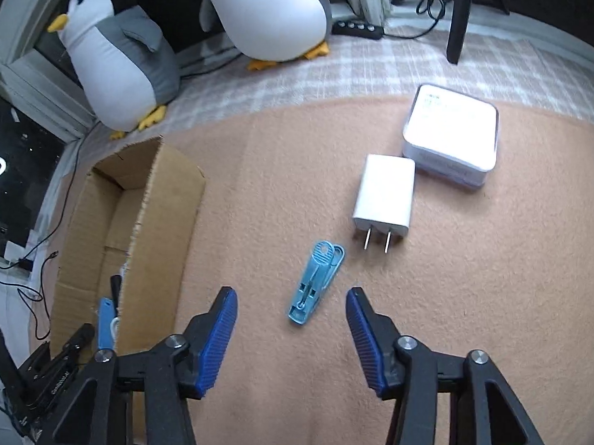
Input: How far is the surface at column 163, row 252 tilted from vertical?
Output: Approximately 7 deg.
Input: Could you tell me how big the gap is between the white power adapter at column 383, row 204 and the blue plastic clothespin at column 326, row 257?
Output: Approximately 1.5 cm.
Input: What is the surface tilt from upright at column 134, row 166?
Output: Approximately 7 deg.
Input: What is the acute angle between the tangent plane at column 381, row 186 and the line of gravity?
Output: Approximately 89 deg.
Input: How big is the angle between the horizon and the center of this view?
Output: Approximately 62 deg.
